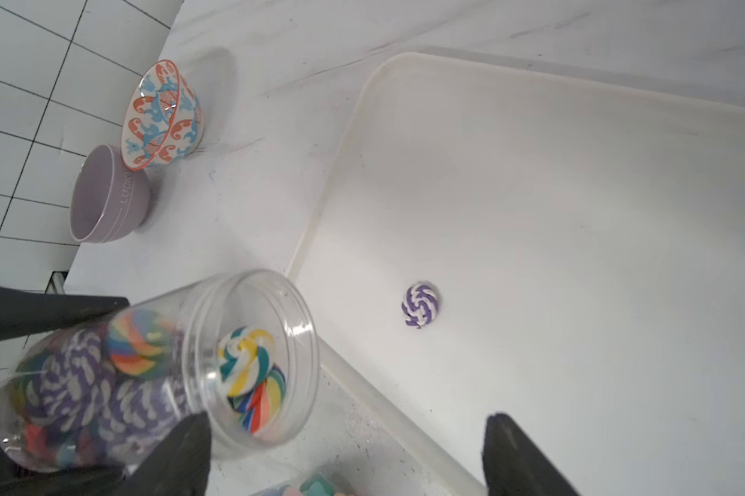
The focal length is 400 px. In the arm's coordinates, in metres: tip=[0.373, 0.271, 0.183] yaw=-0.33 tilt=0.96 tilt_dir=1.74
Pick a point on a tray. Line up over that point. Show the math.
Tray: pixel (659, 220)
Spot straight below the gripper: (513, 392)
Gap right in the picture ≈ 0.080 m
Gap up in the picture ≈ 0.076 m
Picture right, in the arm's axes = (cos(yaw), sin(yaw)) = (cos(-0.33), sin(-0.33)) = (0.946, -0.324)
Picture up, in the arm's axes = (-sin(yaw), cos(yaw)) = (0.324, 0.946)
Move = gap right * picture right + gap up * picture up = 0.080 * (0.946, -0.324) + 0.076 * (0.324, 0.946) = (0.100, 0.046) m
New position = tip + move = (0.373, 0.271) + (0.100, 0.046) = (0.473, 0.317) m
Distance to move = sqrt(0.100^2 + 0.046^2) = 0.110 m
Lined up to begin with (within 0.02 m)? 0.110 >= 0.02, so no
